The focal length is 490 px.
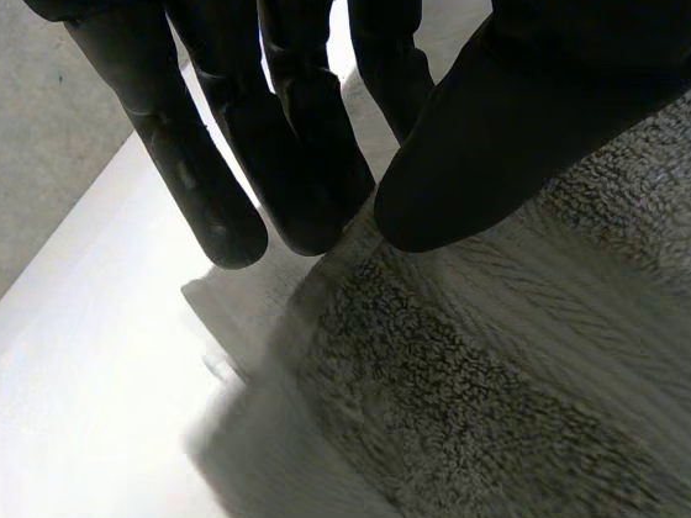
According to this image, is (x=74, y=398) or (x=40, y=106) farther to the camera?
(x=40, y=106)

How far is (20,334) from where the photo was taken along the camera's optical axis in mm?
536

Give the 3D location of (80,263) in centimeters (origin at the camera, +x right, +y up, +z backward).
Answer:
(-28.1, -0.5, -52.4)

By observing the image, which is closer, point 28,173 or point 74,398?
point 74,398

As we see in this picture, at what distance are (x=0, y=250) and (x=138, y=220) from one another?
0.287 m

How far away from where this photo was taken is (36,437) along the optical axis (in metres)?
0.396

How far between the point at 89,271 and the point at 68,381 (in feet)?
0.423

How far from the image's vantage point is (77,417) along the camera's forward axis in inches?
14.56

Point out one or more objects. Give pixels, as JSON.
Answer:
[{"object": "towel", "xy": [526, 391]}]

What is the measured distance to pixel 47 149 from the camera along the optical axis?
2.036 feet

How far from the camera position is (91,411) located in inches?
14.21

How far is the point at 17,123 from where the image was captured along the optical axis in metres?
0.596

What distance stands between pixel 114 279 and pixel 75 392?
105 millimetres

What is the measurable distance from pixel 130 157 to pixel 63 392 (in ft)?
1.040

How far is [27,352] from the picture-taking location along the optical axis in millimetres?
496

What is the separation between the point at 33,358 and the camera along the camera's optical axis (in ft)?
1.566

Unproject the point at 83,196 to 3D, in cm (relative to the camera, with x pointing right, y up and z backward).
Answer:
(-34.7, 8.3, -65.4)
